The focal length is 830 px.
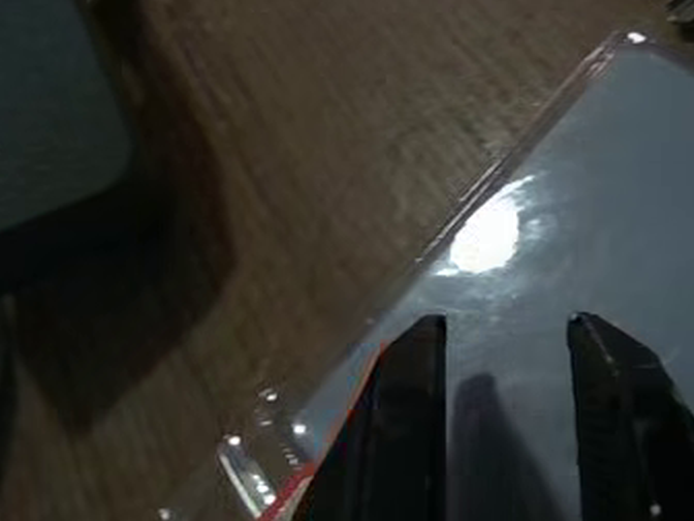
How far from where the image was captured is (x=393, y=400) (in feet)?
0.278

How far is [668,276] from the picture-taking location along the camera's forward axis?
4.76 inches

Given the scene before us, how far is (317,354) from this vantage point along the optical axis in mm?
145

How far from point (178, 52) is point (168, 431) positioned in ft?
0.298

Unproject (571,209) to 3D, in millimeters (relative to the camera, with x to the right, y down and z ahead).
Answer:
(37, -8, 133)

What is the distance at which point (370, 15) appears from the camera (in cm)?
17.2

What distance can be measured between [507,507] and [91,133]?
96mm

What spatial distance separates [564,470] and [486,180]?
52 millimetres

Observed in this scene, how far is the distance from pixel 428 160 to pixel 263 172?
0.037m

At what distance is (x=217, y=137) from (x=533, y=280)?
80 millimetres

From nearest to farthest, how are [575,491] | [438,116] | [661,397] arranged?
[661,397] < [575,491] < [438,116]

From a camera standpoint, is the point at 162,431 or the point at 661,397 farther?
the point at 162,431

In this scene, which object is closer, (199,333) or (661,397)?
(661,397)

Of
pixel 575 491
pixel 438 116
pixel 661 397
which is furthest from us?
pixel 438 116

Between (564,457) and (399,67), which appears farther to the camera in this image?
(399,67)

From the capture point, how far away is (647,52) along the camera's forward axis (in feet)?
0.452

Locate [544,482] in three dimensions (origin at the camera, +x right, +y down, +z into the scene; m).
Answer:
(0.027, 0.031, 0.112)

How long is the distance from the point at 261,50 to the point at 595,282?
9.6 centimetres

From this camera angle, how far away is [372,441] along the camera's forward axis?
0.261ft

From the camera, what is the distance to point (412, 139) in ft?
0.503

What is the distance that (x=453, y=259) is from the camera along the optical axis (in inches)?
5.49

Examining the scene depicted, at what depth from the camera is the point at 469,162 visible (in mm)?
145

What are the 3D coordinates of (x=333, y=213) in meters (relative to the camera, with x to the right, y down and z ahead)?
(-0.002, -0.009, 0.156)
